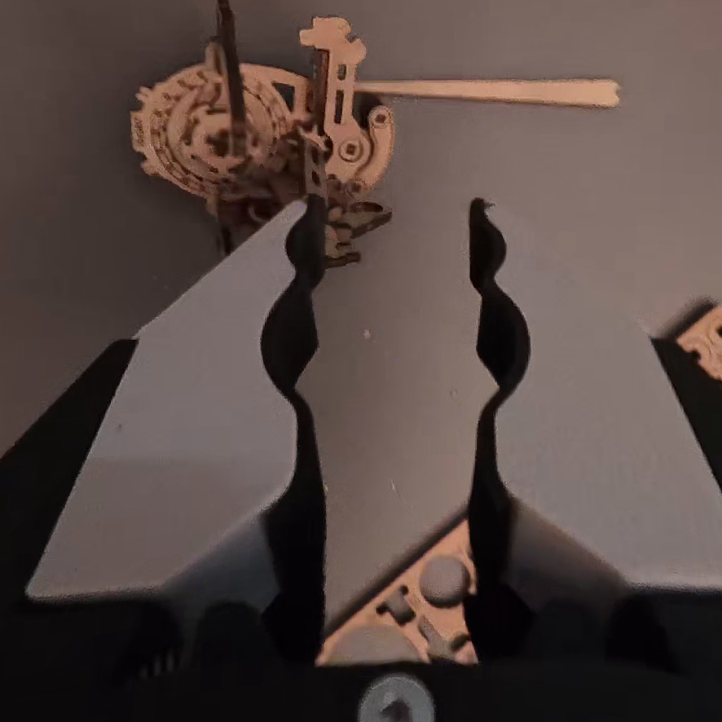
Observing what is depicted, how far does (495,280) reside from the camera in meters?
0.10

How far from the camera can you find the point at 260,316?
9.9 centimetres

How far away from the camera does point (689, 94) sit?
0.21m

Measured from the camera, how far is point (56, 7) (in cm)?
21.8

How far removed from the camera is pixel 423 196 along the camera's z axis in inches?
8.49

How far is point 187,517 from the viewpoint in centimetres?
7.4

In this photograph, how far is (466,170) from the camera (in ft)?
0.70
